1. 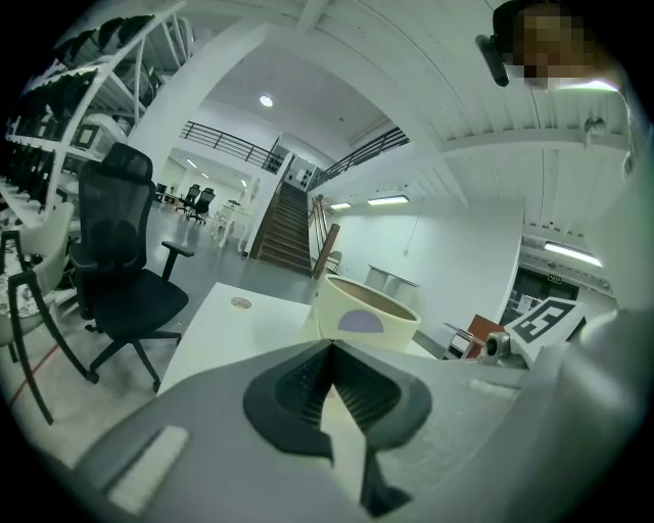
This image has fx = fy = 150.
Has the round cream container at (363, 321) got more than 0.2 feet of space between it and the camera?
Yes.
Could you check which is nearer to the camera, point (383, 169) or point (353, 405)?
Point (353, 405).
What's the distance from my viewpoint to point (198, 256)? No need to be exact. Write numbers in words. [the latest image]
Five feet.
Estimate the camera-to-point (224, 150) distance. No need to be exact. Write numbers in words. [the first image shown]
Thirteen feet.
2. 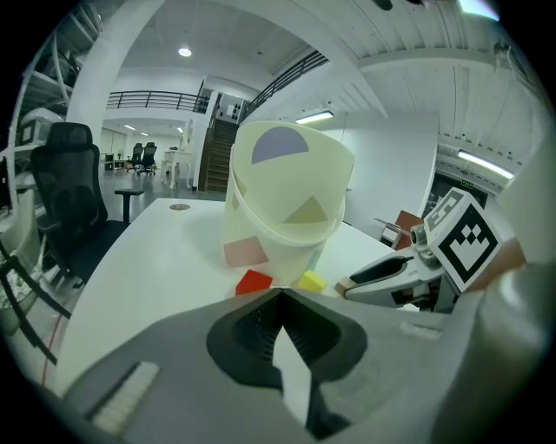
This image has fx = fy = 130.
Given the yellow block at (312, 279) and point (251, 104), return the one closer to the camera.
The yellow block at (312, 279).
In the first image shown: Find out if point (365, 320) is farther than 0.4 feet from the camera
Yes.
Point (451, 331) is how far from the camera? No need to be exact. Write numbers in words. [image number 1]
Six feet.
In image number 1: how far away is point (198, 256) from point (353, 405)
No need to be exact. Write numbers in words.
Eight feet.
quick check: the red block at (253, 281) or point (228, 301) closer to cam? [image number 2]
Point (228, 301).
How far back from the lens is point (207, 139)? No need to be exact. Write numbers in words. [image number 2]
Seven feet.
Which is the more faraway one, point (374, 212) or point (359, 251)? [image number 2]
Point (374, 212).
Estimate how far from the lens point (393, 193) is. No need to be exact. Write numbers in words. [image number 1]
Ten feet.
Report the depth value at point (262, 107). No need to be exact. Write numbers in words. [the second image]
Ten feet.
